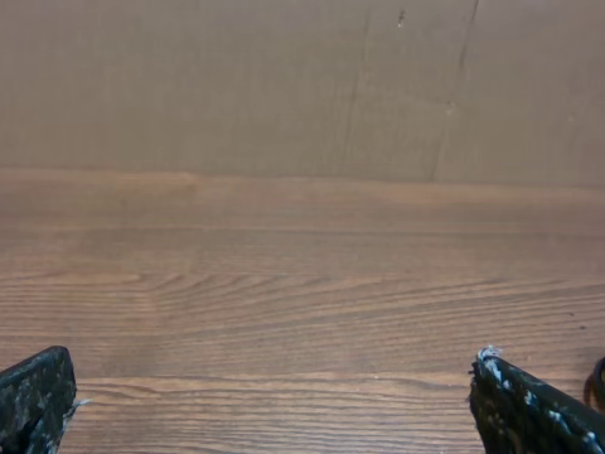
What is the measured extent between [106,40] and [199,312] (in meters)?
0.386

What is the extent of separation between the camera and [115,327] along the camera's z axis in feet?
1.062

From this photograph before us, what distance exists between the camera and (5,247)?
15.76 inches

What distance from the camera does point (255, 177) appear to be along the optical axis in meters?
0.611

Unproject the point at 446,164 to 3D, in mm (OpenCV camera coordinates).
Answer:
(224, -97, 652)

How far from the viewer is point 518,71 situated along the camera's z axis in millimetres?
599

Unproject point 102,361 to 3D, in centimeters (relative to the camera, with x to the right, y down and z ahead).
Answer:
(-14.9, 10.0, 29.4)

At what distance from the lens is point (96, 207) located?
1.597 ft

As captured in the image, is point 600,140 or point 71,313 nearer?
point 71,313

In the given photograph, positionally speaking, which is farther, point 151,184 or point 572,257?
point 151,184

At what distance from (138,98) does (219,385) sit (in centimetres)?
42.0

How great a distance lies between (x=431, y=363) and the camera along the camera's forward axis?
12.91 inches

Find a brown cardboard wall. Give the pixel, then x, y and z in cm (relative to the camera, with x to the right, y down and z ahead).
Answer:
(277, 87), at (-3.5, -19.3, 56.5)

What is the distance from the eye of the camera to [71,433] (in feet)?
0.803

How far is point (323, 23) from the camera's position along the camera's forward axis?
0.535m

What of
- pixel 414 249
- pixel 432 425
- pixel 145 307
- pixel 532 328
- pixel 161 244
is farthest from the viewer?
pixel 414 249

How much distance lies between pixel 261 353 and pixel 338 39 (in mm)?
424

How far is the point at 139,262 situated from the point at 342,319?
206mm
